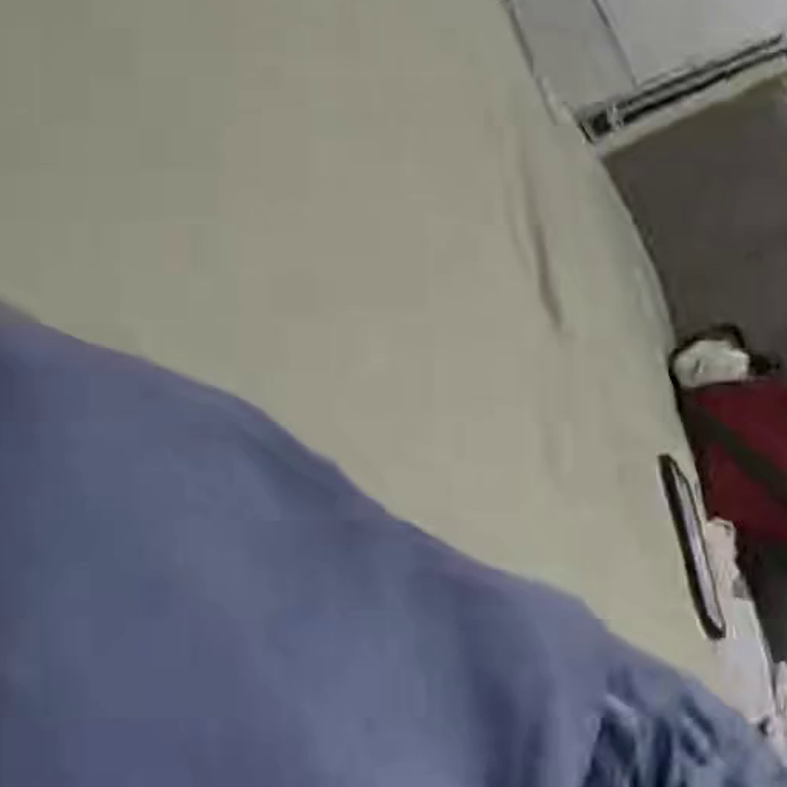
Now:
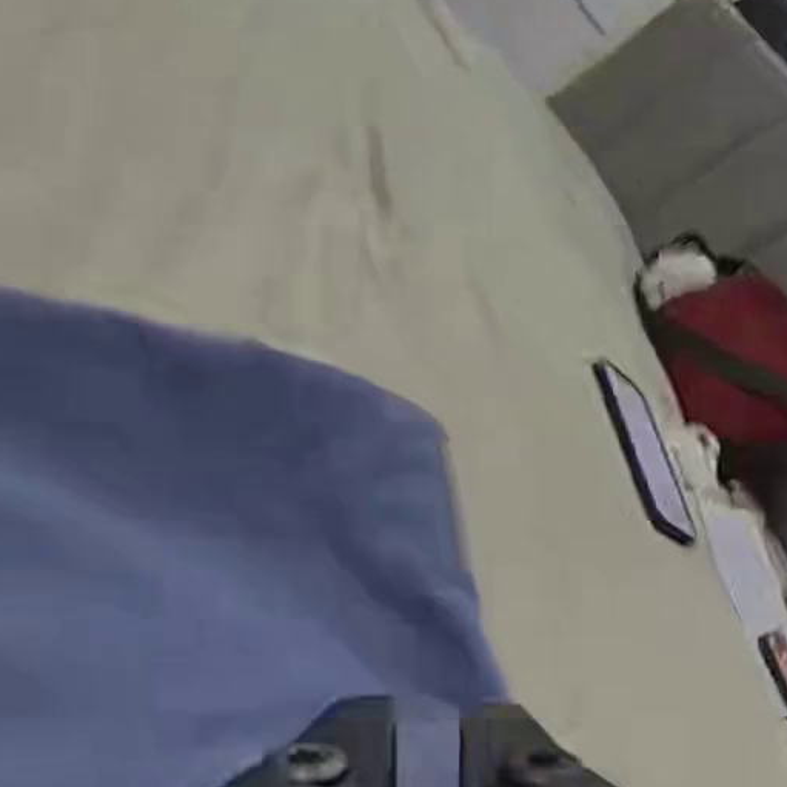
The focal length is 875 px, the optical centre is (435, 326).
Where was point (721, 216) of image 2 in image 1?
[756, 311]
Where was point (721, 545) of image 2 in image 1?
[738, 638]
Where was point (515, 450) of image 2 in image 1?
[636, 564]
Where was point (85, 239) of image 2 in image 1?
[425, 391]
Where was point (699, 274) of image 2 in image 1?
[734, 367]
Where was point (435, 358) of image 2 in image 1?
[594, 475]
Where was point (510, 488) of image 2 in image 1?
[638, 605]
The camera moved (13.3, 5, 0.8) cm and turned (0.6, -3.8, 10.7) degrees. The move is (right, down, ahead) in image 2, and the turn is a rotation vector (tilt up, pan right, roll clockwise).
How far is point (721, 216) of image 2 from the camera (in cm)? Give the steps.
In image 1: (756, 311)
Lens distortion: too large to triangulate
Depth ≈ 113.9 cm
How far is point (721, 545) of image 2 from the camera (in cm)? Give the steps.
In image 1: (738, 638)
Lens distortion: too large to triangulate
Depth ≈ 73.0 cm
